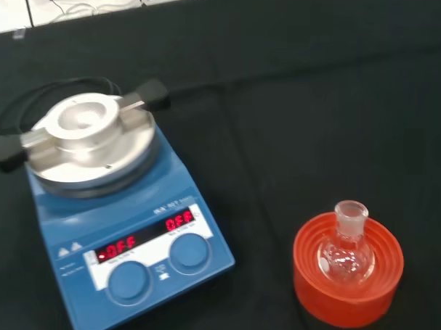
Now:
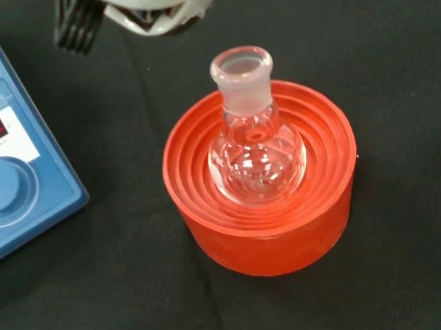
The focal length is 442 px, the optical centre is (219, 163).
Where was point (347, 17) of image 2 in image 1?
[393, 174]
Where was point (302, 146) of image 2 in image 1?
[373, 257]
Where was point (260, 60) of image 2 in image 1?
[362, 211]
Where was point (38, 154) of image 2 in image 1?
[212, 235]
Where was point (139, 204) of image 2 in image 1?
[262, 273]
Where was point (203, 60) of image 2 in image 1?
[298, 186]
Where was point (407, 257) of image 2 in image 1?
[424, 327]
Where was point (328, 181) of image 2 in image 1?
[386, 277]
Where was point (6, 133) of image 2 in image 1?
[194, 219]
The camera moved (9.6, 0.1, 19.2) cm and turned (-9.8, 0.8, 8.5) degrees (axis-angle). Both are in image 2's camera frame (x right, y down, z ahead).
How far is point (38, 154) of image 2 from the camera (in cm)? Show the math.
Match in image 1: (212, 235)
Lens distortion: small
With the camera's turn undone = (212, 235) rotated by (9.8, -0.8, -8.5) degrees = (211, 160)
Disparity in x = 211 - 38 = 173 px
Pixels from centre = 211 - 219 = -8 px
Depth = (focal length * move right - pixels from centre * move ahead) / disparity = (442 * 9.6 - (-8) * 19.2) / 173 = (4243.2 - (-153.6)) / 173 = 4396.8 / 173 = 25.4 cm
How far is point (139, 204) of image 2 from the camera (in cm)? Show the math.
Match in image 1: (262, 273)
Lens distortion: small
With the camera's turn undone = (262, 273) rotated by (9.8, -0.8, -8.5) degrees = (265, 189)
Disparity in x = 265 - 139 = 126 px
Pixels from centre = 265 - 219 = 46 px
Depth = (focal length * move right - pixels from centre * move ahead) / disparity = (442 * 9.6 - 46 * 19.2) / 126 = (4243.2 - 883.2) / 126 = 3360 / 126 = 26.7 cm
